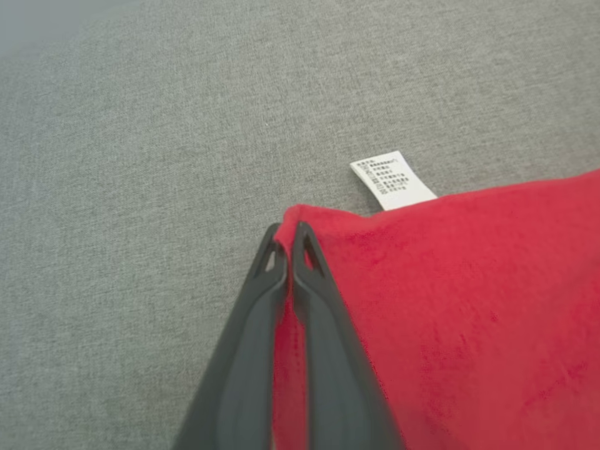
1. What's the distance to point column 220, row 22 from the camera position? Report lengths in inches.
7.6 inches
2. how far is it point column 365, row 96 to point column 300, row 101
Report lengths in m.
0.034 metres
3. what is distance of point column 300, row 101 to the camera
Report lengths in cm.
16.2 centimetres
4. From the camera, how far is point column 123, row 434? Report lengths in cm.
12.5 centimetres
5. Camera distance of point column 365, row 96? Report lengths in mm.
159 millimetres
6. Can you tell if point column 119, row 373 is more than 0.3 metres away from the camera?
No
